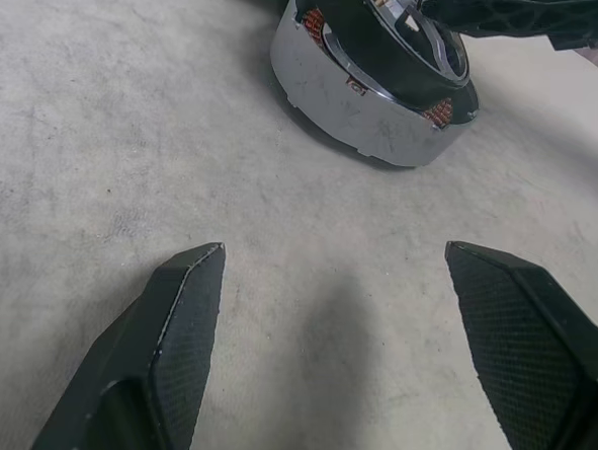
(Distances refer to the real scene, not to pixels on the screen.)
Prompt: I want to know how far the spot at column 432, row 366 is from the spot at column 522, row 242. Answer in a sentence.
Response: Between the spot at column 432, row 366 and the spot at column 522, row 242, the distance is 81 millimeters.

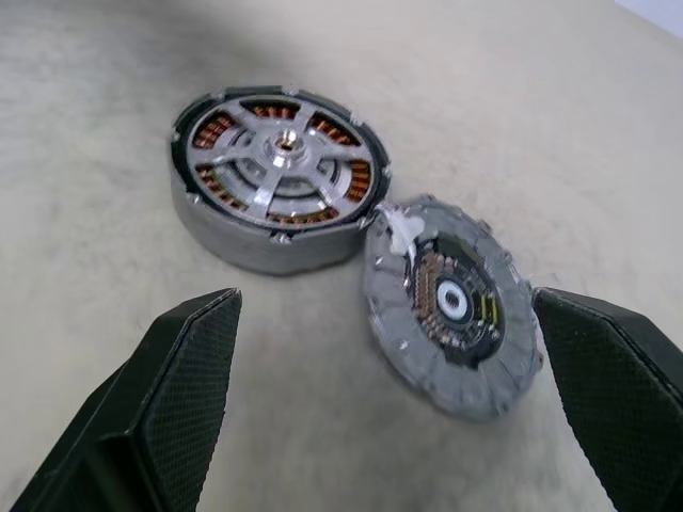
Prompt: I want to know how far the spot at column 285, row 198 is from the spot at column 383, row 208. Answer in a sentence.
Response: Between the spot at column 285, row 198 and the spot at column 383, row 208, the distance is 40 millimeters.

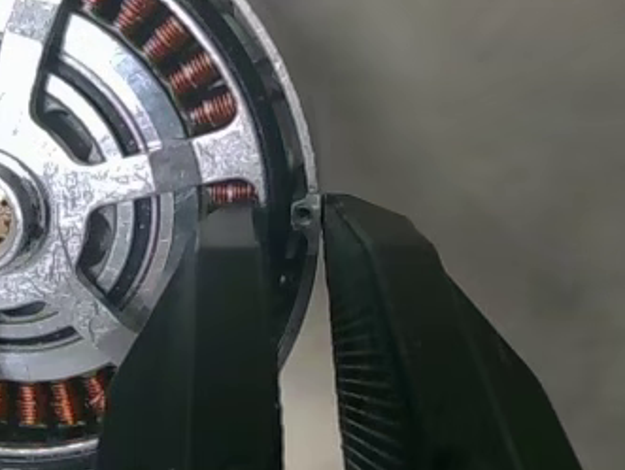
Prompt: I want to know how far the spot at column 499, row 168 is from the spot at column 197, row 83. Answer in a sentence.
Response: Between the spot at column 499, row 168 and the spot at column 197, row 83, the distance is 54 millimeters.

